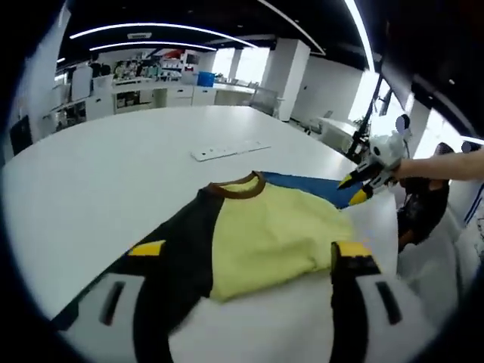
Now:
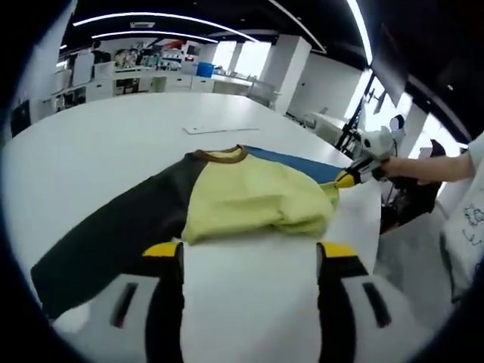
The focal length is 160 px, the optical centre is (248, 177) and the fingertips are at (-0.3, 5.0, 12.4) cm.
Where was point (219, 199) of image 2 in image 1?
[244, 248]
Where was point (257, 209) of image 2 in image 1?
[285, 256]
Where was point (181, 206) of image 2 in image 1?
[203, 261]
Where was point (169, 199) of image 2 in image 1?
[188, 253]
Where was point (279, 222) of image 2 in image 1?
[312, 270]
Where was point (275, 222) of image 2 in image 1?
[307, 270]
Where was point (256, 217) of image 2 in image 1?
[286, 267]
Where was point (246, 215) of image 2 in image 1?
[274, 266]
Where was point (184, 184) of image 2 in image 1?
[202, 231]
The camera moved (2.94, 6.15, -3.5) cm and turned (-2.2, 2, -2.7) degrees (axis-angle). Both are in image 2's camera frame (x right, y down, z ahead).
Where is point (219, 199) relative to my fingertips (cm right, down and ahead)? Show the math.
In image 1: (244, 248)
Lens distortion: too large to triangulate
Depth by eye: about 26.7 cm
Right of the camera = (x - centre x) * depth / focal length = (219 - 248) * 26.7 / 160 = -4.8 cm
Down from the camera = (y - centre y) * depth / focal length = (199 - 177) * 26.7 / 160 = 3.7 cm
Offset = (right, down, depth) - fingertips = (-4.8, 3.7, 26.7) - (-0.3, 5.0, 12.4) = (-4.5, -1.3, 14.3) cm
Would closing now pinch that exact spot? no
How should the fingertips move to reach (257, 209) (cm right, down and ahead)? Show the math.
In image 1: (285, 256)
Lens distortion: too large to triangulate
Depth by eye: about 25.3 cm
Right of the camera = (x - centre x) * depth / focal length = (257 - 248) * 25.3 / 160 = 1.4 cm
Down from the camera = (y - centre y) * depth / focal length = (209 - 177) * 25.3 / 160 = 5.1 cm
Offset = (right, down, depth) - fingertips = (1.4, 5.1, 25.3) - (-0.3, 5.0, 12.4) = (1.7, 0.1, 12.9) cm
Would closing now pinch that exact spot? no
